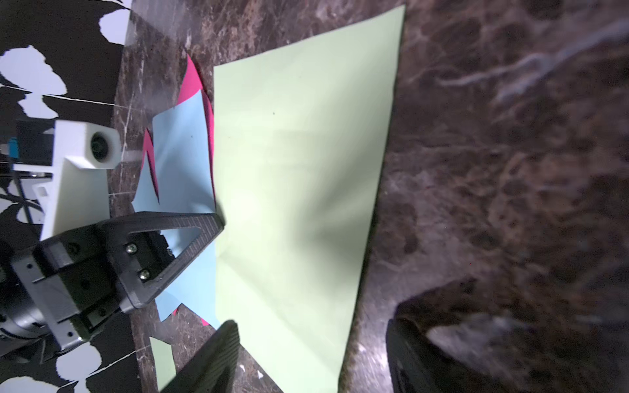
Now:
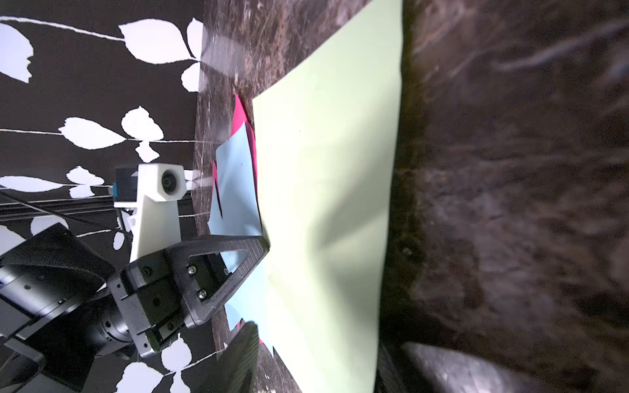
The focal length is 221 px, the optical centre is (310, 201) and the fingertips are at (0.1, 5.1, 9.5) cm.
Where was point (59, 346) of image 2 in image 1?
out of view
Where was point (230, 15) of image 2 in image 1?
out of view
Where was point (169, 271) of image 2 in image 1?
[101, 250]
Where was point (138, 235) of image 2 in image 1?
[53, 207]
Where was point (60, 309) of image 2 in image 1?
out of view
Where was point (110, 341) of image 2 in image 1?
[4, 340]
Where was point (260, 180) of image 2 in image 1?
[217, 156]
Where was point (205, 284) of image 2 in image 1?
[147, 264]
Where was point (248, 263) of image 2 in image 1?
[200, 241]
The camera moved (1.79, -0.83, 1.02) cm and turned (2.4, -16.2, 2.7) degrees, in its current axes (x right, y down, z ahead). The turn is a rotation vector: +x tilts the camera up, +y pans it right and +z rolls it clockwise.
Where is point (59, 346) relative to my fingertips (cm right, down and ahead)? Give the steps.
Same point in image 1: out of view, so can't triangulate
Estimated depth: about 17.6 cm
Right of the camera: about -20.2 cm
Down from the camera: about 10.8 cm
Offset = (right, down, depth) - fingertips = (-20.2, 10.8, 17.6) - (0.1, 5.1, 9.5) = (-20.3, 5.7, 8.1) cm
Would closing now pinch that exact spot? no
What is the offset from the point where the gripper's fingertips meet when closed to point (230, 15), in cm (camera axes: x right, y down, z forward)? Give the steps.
Same point in image 1: out of view, so can't triangulate
Estimated depth: about 21.7 cm
Right of the camera: about -8.0 cm
Down from the camera: about -17.2 cm
Offset = (right, down, depth) - fingertips = (-8.0, -17.2, 21.7) - (0.1, 5.1, 9.5) = (-8.1, -22.3, 12.2) cm
Would closing now pinch that exact spot? no
